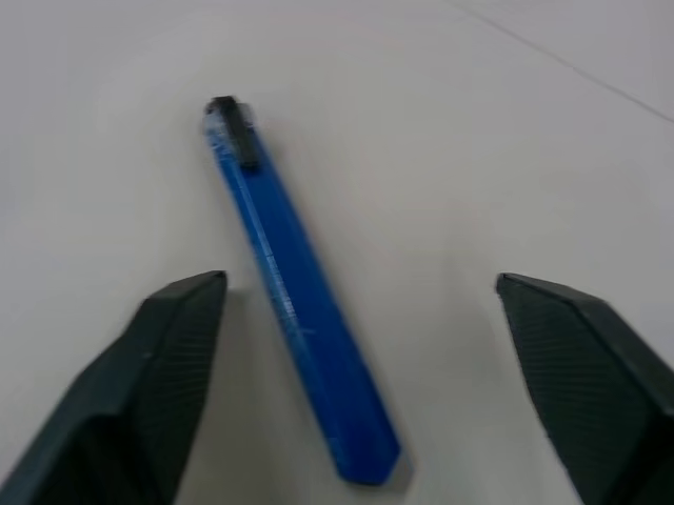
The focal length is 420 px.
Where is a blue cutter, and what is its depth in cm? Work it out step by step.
Location: (291, 285)
Edges: (270, 302), (325, 280)
Size in pixels = sqrt((325 - 270)**2 + (302 - 280)**2) = 59 px
True size ~ 1.4 cm
Depth = focal length * true size / size in pixels = 420 * 1.4 / 59 = 10.0 cm
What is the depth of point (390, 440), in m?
0.086
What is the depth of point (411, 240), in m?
0.118
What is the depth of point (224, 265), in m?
0.106
